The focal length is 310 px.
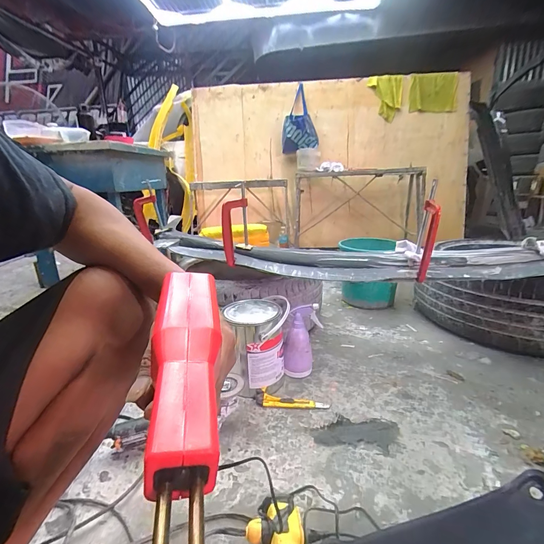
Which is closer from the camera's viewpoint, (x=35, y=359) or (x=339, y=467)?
(x=35, y=359)

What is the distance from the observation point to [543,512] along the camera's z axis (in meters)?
0.41

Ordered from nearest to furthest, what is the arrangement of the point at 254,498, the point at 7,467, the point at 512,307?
the point at 7,467 < the point at 254,498 < the point at 512,307

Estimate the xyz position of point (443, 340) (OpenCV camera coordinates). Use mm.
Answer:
(583, 233, 1057)

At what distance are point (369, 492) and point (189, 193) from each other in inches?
86.15

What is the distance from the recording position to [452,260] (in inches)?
32.66

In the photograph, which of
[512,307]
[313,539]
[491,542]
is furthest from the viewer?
[512,307]

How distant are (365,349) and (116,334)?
0.86 metres

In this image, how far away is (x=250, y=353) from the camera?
2.505 ft

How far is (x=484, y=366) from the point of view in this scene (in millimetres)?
912

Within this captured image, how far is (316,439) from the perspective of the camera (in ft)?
2.20

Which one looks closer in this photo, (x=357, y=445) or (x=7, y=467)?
(x=7, y=467)

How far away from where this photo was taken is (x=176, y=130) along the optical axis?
2619 millimetres

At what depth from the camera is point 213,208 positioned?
2453 mm

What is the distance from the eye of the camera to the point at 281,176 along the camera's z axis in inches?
90.89

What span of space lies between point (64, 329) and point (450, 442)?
0.74 meters

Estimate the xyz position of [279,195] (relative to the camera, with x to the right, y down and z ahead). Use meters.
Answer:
(0.055, -0.561, 2.283)

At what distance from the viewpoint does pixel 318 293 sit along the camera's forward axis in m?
1.11

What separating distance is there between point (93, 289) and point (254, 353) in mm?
488

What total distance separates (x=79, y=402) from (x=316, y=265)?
656 mm

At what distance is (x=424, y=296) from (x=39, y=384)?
1.19 m

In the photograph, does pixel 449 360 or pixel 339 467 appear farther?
pixel 449 360

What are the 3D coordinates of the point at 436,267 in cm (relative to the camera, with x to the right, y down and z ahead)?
(43.6, -1.2, 82.4)
